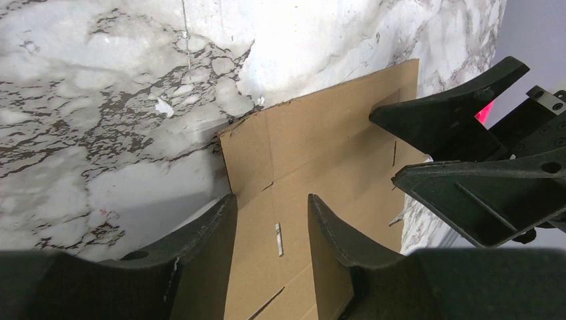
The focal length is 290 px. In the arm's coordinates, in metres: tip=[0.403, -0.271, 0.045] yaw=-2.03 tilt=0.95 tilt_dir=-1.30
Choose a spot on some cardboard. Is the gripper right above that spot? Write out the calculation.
Cardboard: pixel (307, 147)
Spot straight below the gripper: (241, 187)
Gap right in the picture ≈ 0.057 m
Gap up in the picture ≈ 0.014 m
Picture right, in the arm's axes = (cos(yaw), sin(yaw)) = (cos(-2.03), sin(-2.03)) = (-0.443, -0.896)
Picture up, in the arm's axes = (-sin(yaw), cos(yaw)) = (0.896, -0.443)
Move = gap right · picture right + gap up · picture up = 0.057 · (-0.443, -0.896) + 0.014 · (0.896, -0.443) = (-0.013, -0.057) m
Target = tip + move = (0.403, -0.271) + (-0.013, -0.057) = (0.390, -0.328) m
Length of the move = √((-0.013)² + (-0.057)²) = 0.058 m
Lined up (within 0.02 m)? 0.058 ≥ 0.02, so no
